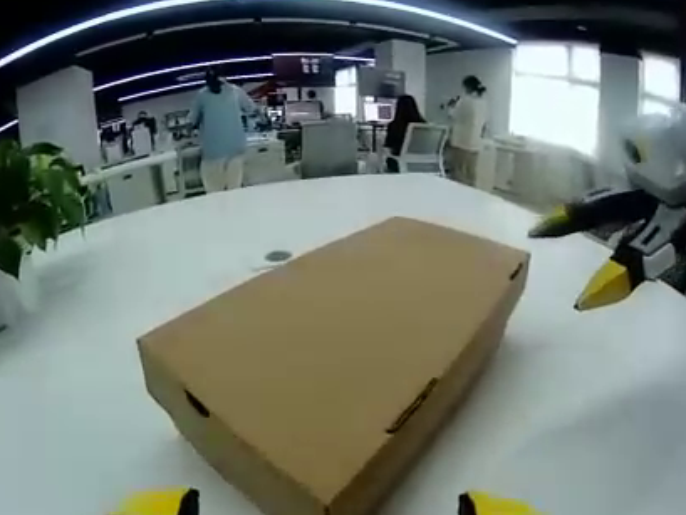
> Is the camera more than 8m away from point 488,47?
No
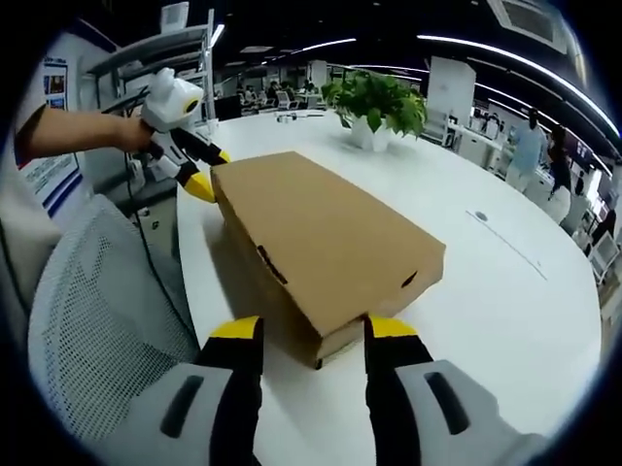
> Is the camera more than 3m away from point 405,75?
Yes
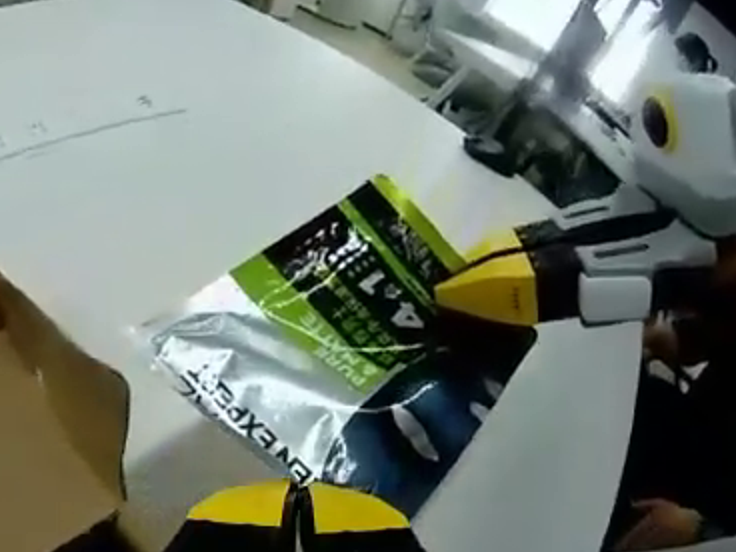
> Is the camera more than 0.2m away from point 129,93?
Yes
